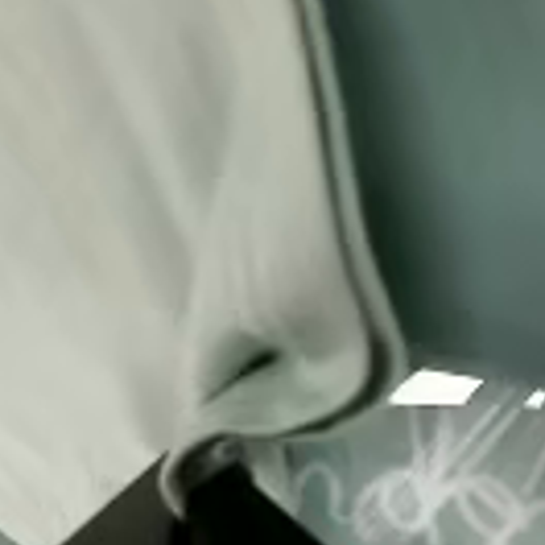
Prompt: Need depth of the spot at pixel [443, 68] from the camera. I need it in centimetres.
Response: ~12.6cm.

Prompt: For this image, determine the depth of the spot at pixel [295, 237]. I need it in centimetres.
Response: ~15.6cm.

Prompt: how far away is the spot at pixel [542, 394] from the camera in this shot
I need it in centimetres.
Response: ~14.6cm.

Prompt: distance from camera to the spot at pixel [369, 142] in centimetres?
Response: ~14.0cm.

Prompt: Give me the depth of the spot at pixel [315, 266]. I need it in centimetres.
Response: ~15.7cm.

Prompt: Quick one: depth of the spot at pixel [526, 319] in centimetres?
Response: ~14.0cm.

Prompt: what is distance of the spot at pixel [344, 138] to the camera
I need it in centimetres.
Response: ~14.2cm.

